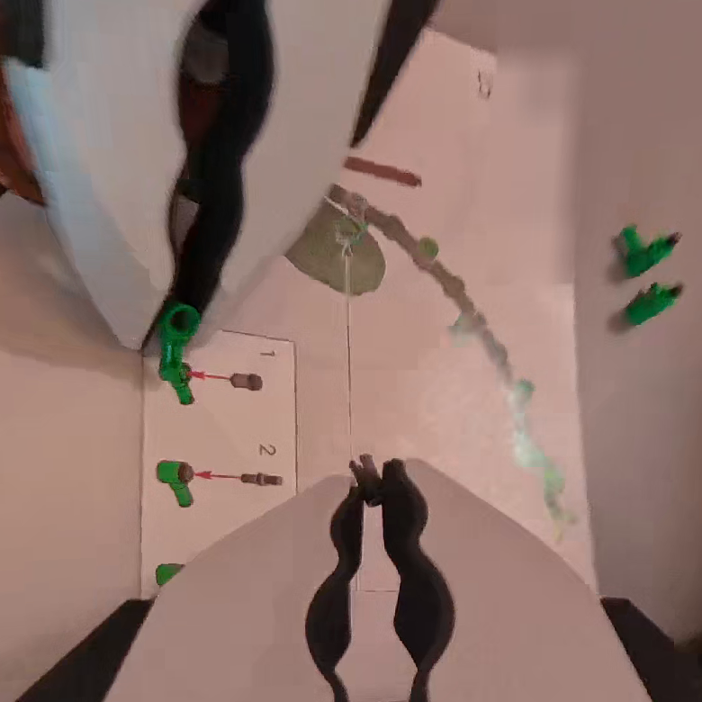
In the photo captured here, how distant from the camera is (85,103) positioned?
0.137 m

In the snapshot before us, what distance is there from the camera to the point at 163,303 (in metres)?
0.160

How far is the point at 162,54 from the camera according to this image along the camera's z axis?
0.141 meters

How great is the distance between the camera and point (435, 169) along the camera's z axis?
0.234 meters

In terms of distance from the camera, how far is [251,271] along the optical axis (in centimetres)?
16.7
